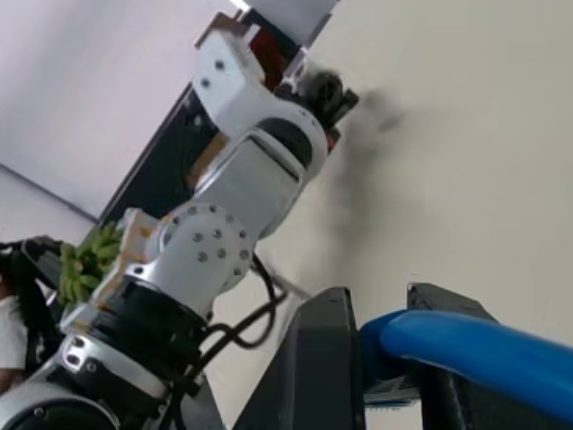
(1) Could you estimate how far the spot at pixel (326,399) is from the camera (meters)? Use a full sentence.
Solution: The estimated depth of the spot at pixel (326,399) from the camera is 0.065 meters.
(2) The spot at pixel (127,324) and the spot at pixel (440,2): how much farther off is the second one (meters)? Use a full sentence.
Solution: Taking the spot at pixel (127,324) as the reference, the spot at pixel (440,2) is farther away by 0.152 meters.
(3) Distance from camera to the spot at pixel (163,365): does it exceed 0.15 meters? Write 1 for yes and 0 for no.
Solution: 1
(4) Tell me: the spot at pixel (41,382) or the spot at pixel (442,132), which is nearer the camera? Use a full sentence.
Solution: When the spot at pixel (41,382) and the spot at pixel (442,132) are compared by distance to the camera, the closer is the spot at pixel (41,382).
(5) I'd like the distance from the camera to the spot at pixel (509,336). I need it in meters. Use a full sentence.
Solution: The photo places the spot at pixel (509,336) at a depth of 0.058 meters.
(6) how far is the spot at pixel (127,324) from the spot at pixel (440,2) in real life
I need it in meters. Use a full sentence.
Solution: The Euclidean distance from the spot at pixel (440,2) to the spot at pixel (127,324) measures 0.346 meters.
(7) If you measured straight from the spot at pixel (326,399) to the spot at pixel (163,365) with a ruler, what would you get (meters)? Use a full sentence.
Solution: From the spot at pixel (326,399) to the spot at pixel (163,365) it is 0.293 meters.
